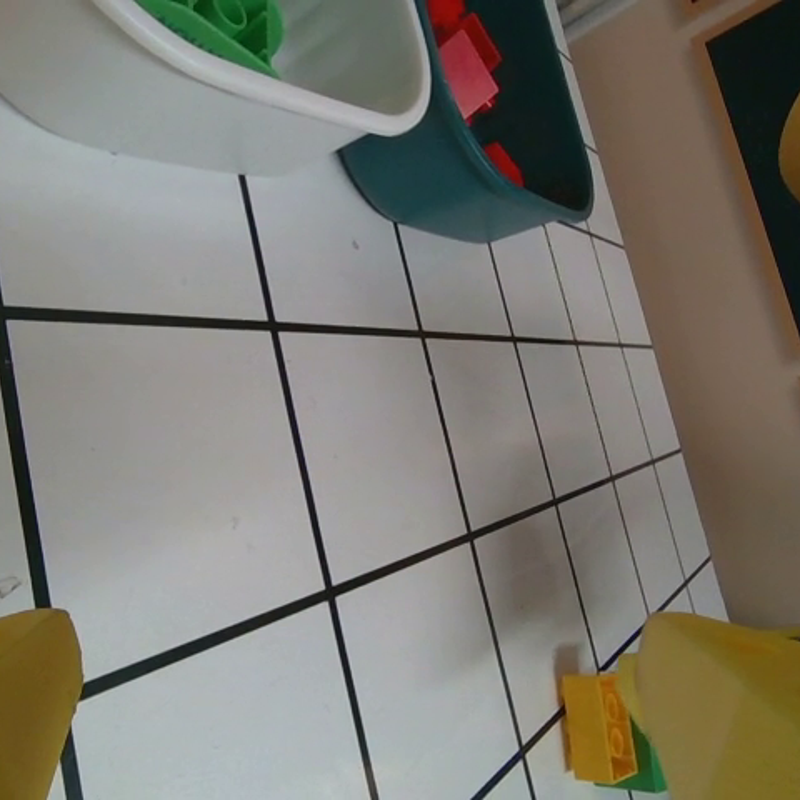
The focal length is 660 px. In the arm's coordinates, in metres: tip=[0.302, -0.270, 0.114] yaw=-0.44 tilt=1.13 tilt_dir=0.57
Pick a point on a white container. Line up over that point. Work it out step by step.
White container: at (94, 70)
Going straight down, the gripper lands at: (31, 661)
Gap right in the picture ≈ -0.031 m (as if seen from straight overhead; perspective puts the point's pixel right of the landing spot)
Gap up in the picture ≈ 0.138 m
Picture right, in the arm's axes = (cos(yaw), sin(yaw)) = (cos(-0.44), sin(-0.44)) = (0.905, -0.426)
Picture up, in the arm's axes = (-sin(yaw), cos(yaw)) = (0.426, 0.905)
Move = gap right × picture right + gap up × picture up = -0.031 × (0.905, -0.426) + 0.138 × (0.426, 0.905) = (0.031, 0.138) m
New position = tip + move = (0.302, -0.270) + (0.031, 0.138) = (0.333, -0.132) m
Distance to move = √(0.031² + 0.138²) = 0.141 m
Lined up before the move (within 0.02 m)? 0.141 ≥ 0.02, so no
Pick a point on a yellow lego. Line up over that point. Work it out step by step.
Yellow lego: at (597, 720)
Going straight down, the gripper lands at: (31, 661)
Gap right in the picture ≈ 0.272 m
Gap up in the picture ≈ -0.019 m
Picture right, in the arm's axes = (cos(yaw), sin(yaw)) = (cos(-0.44), sin(-0.44)) = (0.905, -0.426)
Picture up, in the arm's axes = (-sin(yaw), cos(yaw)) = (0.426, 0.905)
Move = gap right × picture right + gap up × picture up = 0.272 × (0.905, -0.426) + (-0.019) × (0.426, 0.905) = (0.238, -0.133) m
New position = tip + move = (0.302, -0.270) + (0.238, -0.133) = (0.540, -0.403) m
Distance to move = √(0.238² + (-0.133)²) = 0.273 m
Lined up before the move (within 0.02 m)? 0.273 ≥ 0.02, so no
